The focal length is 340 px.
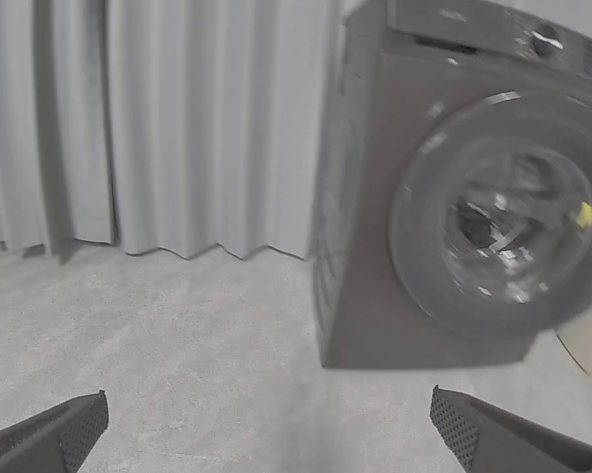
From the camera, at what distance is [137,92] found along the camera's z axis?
37.86 inches

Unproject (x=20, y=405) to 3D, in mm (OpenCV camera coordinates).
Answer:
(-608, 392, 580)

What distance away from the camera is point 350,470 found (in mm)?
600

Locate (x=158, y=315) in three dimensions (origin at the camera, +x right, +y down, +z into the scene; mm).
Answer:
(-397, 233, 938)

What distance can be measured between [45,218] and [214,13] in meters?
0.85

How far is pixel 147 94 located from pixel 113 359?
805 mm

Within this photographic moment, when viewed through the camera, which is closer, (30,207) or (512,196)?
(512,196)

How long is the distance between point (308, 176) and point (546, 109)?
732mm

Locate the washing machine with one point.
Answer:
(475, 208)

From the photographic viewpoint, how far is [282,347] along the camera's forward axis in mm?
889

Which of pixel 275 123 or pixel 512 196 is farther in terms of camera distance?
pixel 275 123

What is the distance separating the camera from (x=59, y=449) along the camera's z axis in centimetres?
6.6

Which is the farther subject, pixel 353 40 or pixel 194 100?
pixel 194 100

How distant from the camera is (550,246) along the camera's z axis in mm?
689

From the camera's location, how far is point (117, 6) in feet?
2.62

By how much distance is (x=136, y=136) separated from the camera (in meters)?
1.02

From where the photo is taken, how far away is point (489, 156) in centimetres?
55.9

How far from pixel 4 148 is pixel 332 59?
3.496 ft
